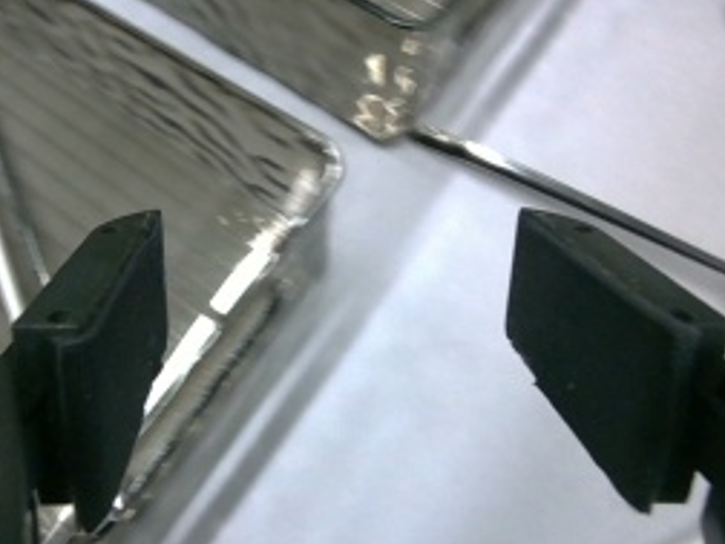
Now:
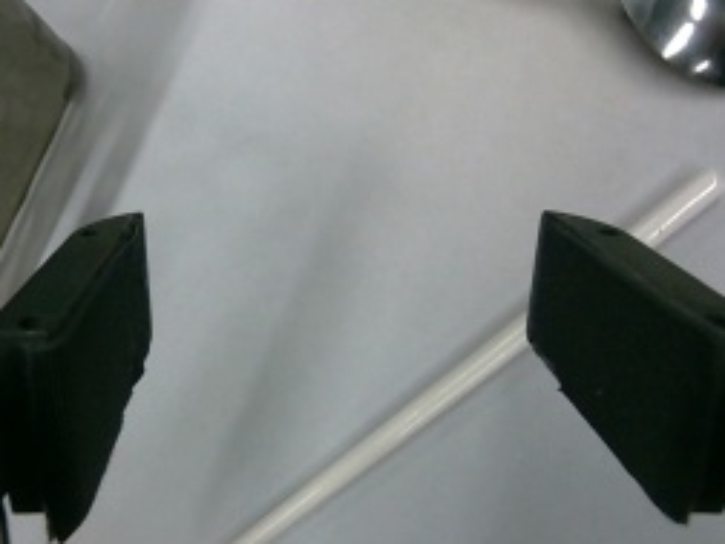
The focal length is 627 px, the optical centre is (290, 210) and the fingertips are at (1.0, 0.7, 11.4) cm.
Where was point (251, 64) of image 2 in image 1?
[462, 284]
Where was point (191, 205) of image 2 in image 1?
[397, 386]
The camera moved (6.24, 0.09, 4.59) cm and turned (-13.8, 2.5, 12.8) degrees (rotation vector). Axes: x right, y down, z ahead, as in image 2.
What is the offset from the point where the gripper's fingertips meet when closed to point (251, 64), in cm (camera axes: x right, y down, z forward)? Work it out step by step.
In image 1: (462, 284)
Lens distortion: small
With the camera's turn undone = (462, 284) rotated by (13.8, -2.5, -12.8) degrees = (429, 97)
Parallax in x = 429 - 251 = 178 px
Pixels from centre = 429 - 290 = 139 px
Depth = (focal length * move right - pixels from centre * move ahead) / parallax = (627 * 6.24 - 139 * 4.59) / 178 = (3912.48 - 638.01) / 178 = 3274.47 / 178 = 18.4 cm
Right of the camera = (x - centre x) * depth / focal length = (251 - 290) * 18.4 / 627 = -1.1 cm
Down from the camera = (y - centre y) * depth / focal length = (64 - 210) * 18.4 / 627 = -4.3 cm
From the fingertips = (right, down, depth) - fingertips = (-1.1, -4.3, 18.4) - (1.0, 0.7, 11.4) = (-2.1, -5.0, 7.0) cm
Is that point where the fingertips would close? no
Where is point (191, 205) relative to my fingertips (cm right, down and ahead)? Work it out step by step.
In image 1: (397, 386)
Lens distortion: small
With the camera's turn undone = (397, 386) rotated by (13.8, -2.5, -12.8) degrees = (385, 207)
Parallax in x = 385 - 191 = 194 px
Pixels from centre = 385 - 290 = 95 px
Depth = (focal length * move right - pixels from centre * move ahead) / parallax = (627 * 6.24 - 95 * 4.59) / 194 = (3912.48 - 436.05) / 194 = 3476.43 / 194 = 17.9 cm
Right of the camera = (x - centre x) * depth / focal length = (191 - 290) * 17.9 / 627 = -2.8 cm
Down from the camera = (y - centre y) * depth / focal length = (205 - 210) * 17.9 / 627 = -0.1 cm
From the fingertips = (right, down, depth) - fingertips = (-2.8, -0.1, 17.9) - (1.0, 0.7, 11.4) = (-3.8, -0.8, 6.5) cm
Is that point where the fingertips would close? no
